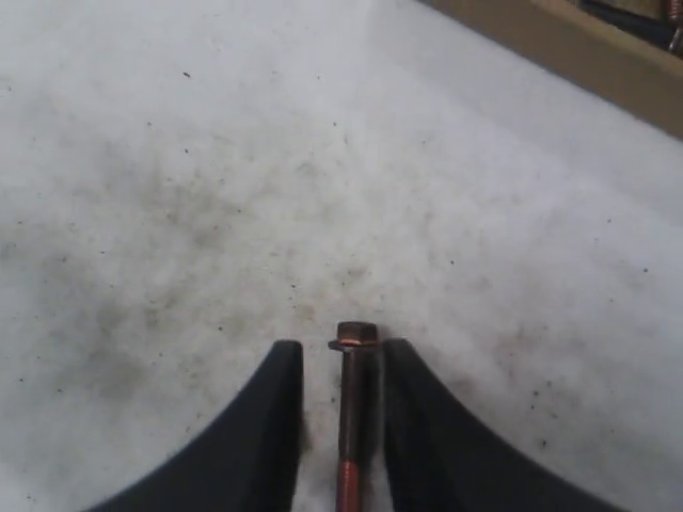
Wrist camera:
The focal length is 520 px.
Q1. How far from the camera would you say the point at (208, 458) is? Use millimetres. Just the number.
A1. 72

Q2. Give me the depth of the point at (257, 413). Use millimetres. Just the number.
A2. 84

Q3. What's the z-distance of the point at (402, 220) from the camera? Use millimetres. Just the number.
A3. 205

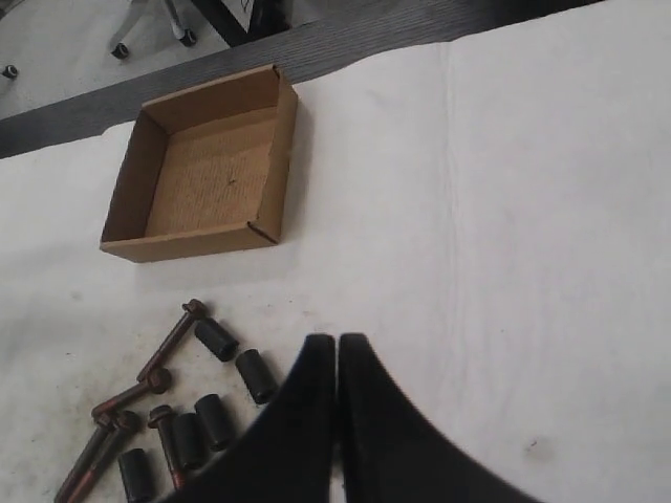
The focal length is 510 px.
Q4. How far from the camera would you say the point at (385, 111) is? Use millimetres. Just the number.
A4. 413

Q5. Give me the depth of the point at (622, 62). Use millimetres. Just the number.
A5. 340

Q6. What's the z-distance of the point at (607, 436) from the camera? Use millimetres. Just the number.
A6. 258

